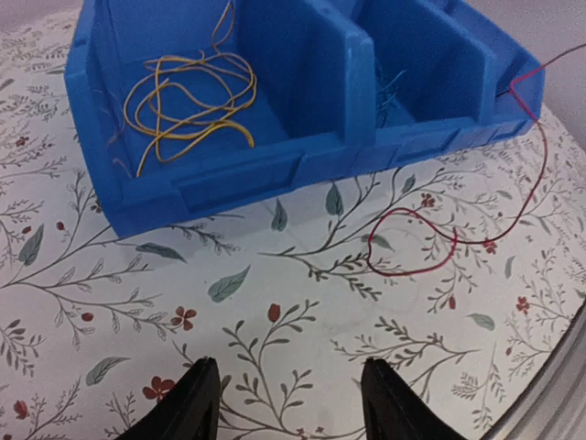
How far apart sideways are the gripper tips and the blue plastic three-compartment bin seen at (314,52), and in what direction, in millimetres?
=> Close to 14 mm to the right.
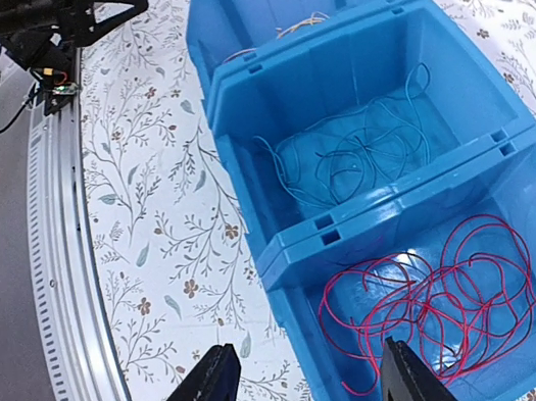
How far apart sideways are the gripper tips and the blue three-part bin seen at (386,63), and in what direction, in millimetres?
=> Close to 83 mm to the right.
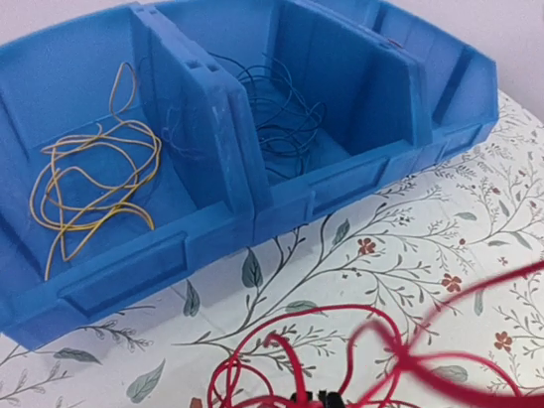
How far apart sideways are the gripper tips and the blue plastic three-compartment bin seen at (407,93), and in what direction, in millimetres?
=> Close to 68 mm to the right.
